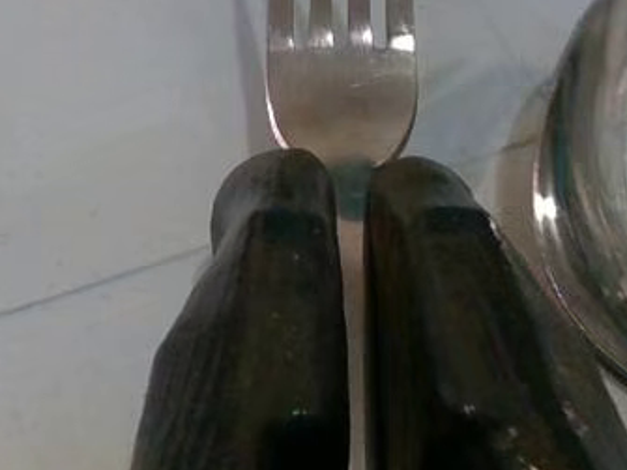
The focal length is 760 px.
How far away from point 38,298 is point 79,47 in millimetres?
54

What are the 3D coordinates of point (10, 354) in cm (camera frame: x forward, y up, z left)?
(9.9, -1.6, 4.0)

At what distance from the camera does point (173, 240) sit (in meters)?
0.108

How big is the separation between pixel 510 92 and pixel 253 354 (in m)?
0.079

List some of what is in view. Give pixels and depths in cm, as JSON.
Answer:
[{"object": "steel fork", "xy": [341, 90], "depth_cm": 12.5}]

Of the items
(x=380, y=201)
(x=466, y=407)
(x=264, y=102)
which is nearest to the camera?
(x=466, y=407)

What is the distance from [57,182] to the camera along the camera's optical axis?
0.116 m

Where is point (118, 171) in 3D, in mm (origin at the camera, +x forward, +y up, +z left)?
(116, 10, 30)

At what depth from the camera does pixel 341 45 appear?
0.130m

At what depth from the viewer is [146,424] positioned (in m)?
0.063

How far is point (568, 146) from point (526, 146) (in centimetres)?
1.3

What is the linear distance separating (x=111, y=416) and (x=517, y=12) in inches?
3.84

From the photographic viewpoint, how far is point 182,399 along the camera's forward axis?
6.1 centimetres

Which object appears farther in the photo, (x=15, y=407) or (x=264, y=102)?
(x=264, y=102)

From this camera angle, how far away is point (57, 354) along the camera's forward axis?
0.324 feet

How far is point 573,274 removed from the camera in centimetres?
10.1

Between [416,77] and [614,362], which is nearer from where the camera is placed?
[614,362]

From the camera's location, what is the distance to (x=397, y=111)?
0.402 feet
